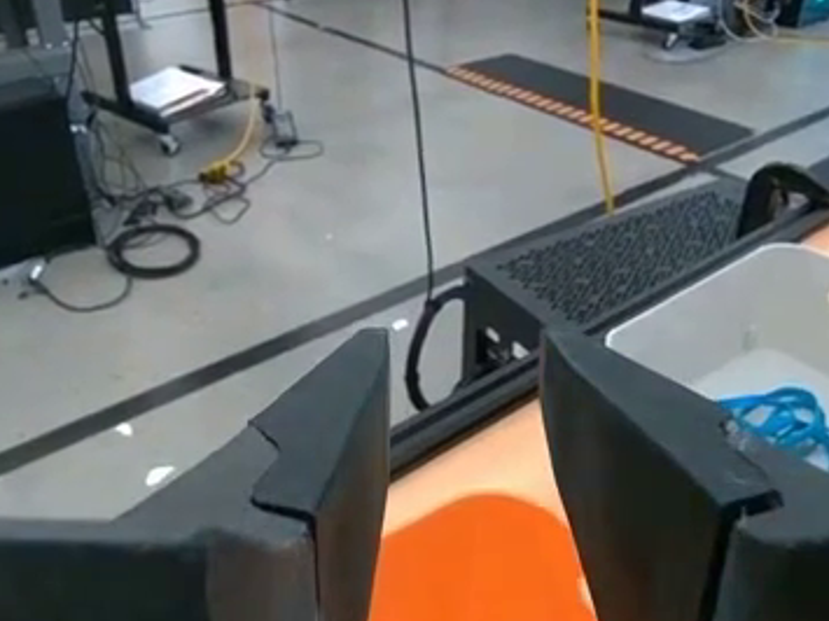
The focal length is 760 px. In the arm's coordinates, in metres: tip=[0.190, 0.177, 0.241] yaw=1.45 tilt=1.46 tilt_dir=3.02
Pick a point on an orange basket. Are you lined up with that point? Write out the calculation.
Orange basket: pixel (479, 587)
Where the gripper would land if lowered vertically: below the picture
Gap right in the picture ≈ 0.024 m
Gap up in the picture ≈ 0.134 m
Picture right, in the arm's axes = (cos(yaw), sin(yaw)) = (cos(1.45), sin(1.45)) = (0.121, 0.993)
Picture up, in the arm's axes = (-sin(yaw), cos(yaw)) = (-0.993, 0.121)
Move = gap right × picture right + gap up × picture up = 0.024 × (0.121, 0.993) + 0.134 × (-0.993, 0.121) = (-0.130, 0.040) m
Goal = tip + move = (0.190, 0.177) + (-0.130, 0.040) = (0.060, 0.217) m
Distance to move = √((-0.130)² + 0.040²) = 0.136 m
Lined up (within 0.02 m)? 0.136 ≥ 0.02, so no
